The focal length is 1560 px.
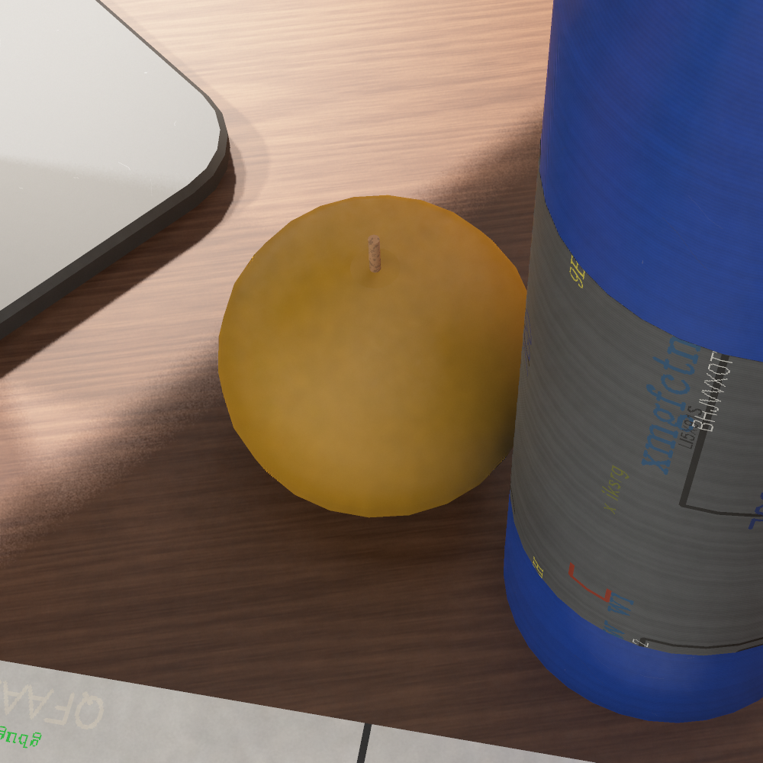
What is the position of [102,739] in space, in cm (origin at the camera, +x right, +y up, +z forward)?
(-6.4, -8.2, 35.7)

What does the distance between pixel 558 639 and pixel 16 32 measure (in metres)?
0.250

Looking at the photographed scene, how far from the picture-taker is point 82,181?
1.421ft

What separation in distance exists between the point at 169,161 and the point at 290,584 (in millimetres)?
131

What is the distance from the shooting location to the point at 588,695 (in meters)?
0.357

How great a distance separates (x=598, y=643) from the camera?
0.332 metres

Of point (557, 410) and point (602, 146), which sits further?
point (557, 410)

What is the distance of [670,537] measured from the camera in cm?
28.1

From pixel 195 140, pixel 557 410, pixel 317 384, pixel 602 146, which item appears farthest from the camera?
pixel 195 140

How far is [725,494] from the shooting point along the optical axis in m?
0.263

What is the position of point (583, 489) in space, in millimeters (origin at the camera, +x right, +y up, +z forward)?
(37, -20, 287)

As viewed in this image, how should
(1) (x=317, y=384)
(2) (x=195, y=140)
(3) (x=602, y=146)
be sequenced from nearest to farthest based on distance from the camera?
(3) (x=602, y=146) → (1) (x=317, y=384) → (2) (x=195, y=140)

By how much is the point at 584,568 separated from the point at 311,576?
0.295 ft

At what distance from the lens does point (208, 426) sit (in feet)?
1.316

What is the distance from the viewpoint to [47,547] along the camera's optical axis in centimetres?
38.4

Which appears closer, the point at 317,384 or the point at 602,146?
the point at 602,146

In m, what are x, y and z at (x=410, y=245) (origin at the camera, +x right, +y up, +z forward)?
(0.006, 0.030, 0.344)

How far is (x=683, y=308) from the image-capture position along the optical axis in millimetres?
226

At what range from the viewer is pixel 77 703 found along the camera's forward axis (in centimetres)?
36.2

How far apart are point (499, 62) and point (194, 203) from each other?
103 mm

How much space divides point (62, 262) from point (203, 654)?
11.7 centimetres

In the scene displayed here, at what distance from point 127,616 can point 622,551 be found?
13.5 centimetres
